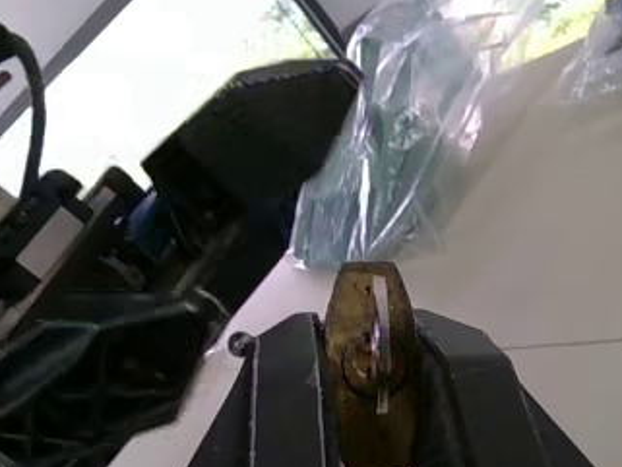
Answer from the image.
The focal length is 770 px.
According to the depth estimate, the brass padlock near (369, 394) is 9cm from the camera.
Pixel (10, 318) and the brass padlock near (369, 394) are 11cm apart.
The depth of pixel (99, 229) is 19cm.
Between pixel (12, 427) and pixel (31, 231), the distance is 5cm.
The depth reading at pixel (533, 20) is 57cm.
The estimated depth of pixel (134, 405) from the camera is 13cm.
